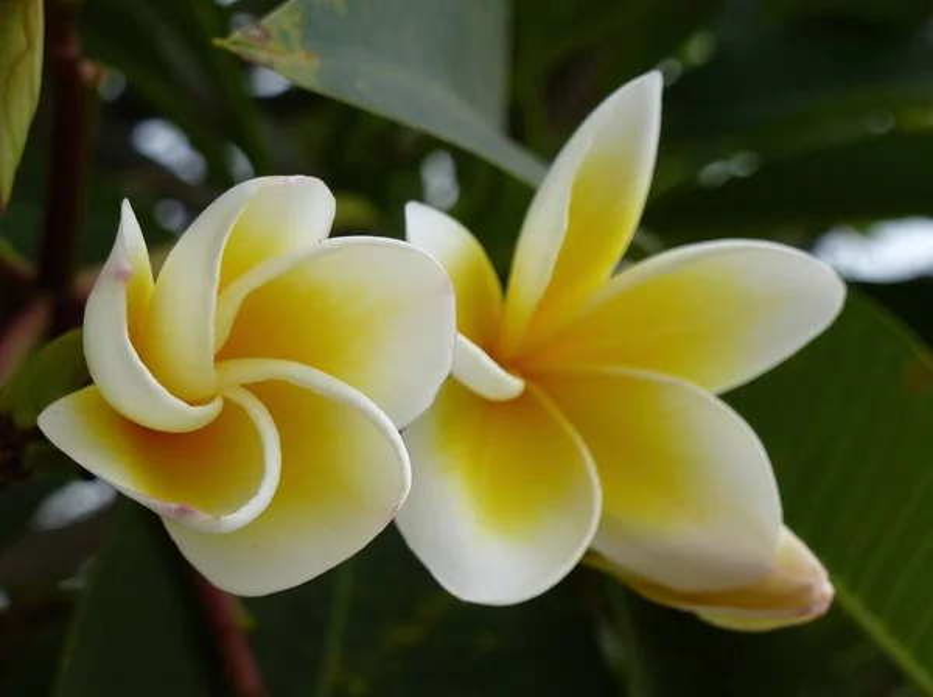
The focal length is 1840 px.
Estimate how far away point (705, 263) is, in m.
0.251
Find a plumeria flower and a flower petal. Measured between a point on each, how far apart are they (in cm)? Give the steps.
Plumeria flower: at (604, 386), depth: about 25.8 cm
Flower petal: at (705, 313), depth: about 25.6 cm
Gap in the image plane: about 1.7 cm
Depth gap = 25.8 - 25.6 = 0.2 cm
Total distance = sqrt(gap in the image plane^2 + depth gap^2) = sqrt(1.7^2 + 0.2^2) = 1.7 cm
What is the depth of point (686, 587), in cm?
25.7
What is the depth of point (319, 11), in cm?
26.0
